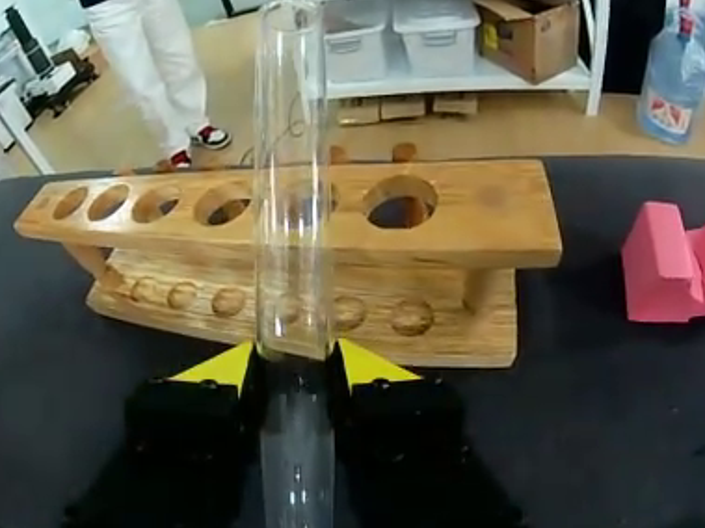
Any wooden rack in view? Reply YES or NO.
YES

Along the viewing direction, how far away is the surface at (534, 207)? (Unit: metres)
about 0.099 metres

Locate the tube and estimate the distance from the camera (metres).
(291, 142), 0.106 metres

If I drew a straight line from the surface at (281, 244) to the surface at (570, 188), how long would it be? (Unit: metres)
about 0.183 metres

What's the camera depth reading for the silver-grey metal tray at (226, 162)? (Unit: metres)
not in view

